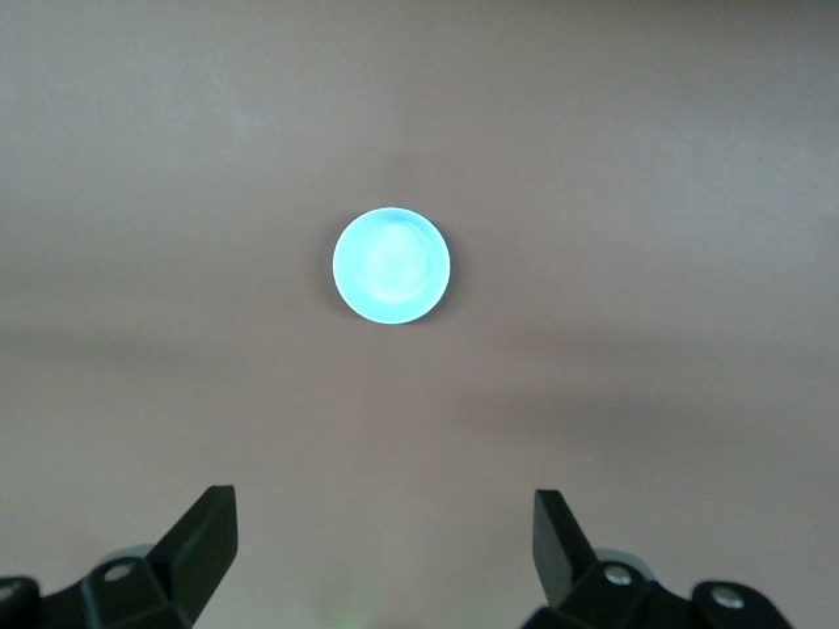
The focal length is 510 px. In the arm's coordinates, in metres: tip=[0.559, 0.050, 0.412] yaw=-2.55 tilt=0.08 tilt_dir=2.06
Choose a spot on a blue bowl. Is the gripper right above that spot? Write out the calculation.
Blue bowl: pixel (391, 265)
Going straight down, the gripper lands at: (412, 300)
Error right in the image ≈ -0.023 m
Error up in the image ≈ 0.037 m
Image right, in the arm's axes = (cos(yaw), sin(yaw)) = (cos(-2.55), sin(-2.55)) = (-0.830, -0.558)
Image up, in the arm's axes = (-sin(yaw), cos(yaw)) = (0.558, -0.830)
Move = error right * image right + error up * image up = -0.023 * (-0.830, -0.558) + 0.037 * (0.558, -0.830) = (0.040, -0.018) m
Target = tip + move = (0.559, 0.050) + (0.040, -0.018) = (0.599, 0.032) m
Length of the move = sqrt(0.040^2 + (-0.018)^2) = 0.044 m
Lined up (within 0.02 m)? 0.044 >= 0.02, so no
